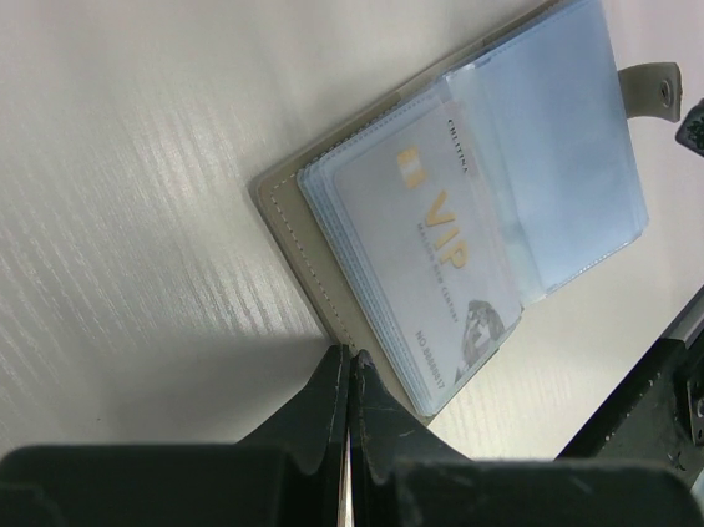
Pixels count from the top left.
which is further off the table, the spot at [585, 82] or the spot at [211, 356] The spot at [585, 82].
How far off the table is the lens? 12.2cm.
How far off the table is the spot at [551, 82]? 2.1cm.
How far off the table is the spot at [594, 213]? 2.3cm.
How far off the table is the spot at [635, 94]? 2.8cm.
